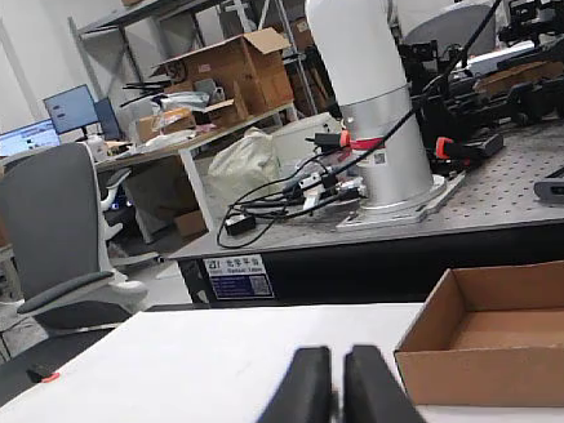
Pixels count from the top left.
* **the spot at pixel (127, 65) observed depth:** 3.94 meters
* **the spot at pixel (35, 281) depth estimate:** 1.51 meters
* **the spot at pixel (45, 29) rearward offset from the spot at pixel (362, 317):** 2.96 meters
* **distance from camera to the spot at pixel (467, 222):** 0.68 meters
